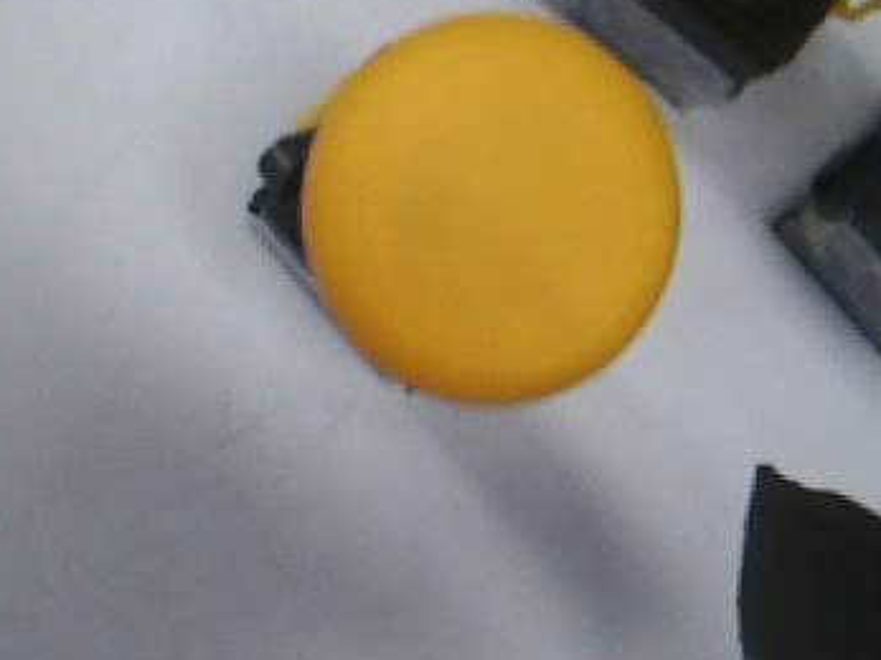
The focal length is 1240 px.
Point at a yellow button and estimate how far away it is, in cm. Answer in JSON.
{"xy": [493, 196], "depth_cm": 12.2}
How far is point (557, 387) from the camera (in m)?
0.125
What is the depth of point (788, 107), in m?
0.205
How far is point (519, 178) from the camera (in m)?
0.122
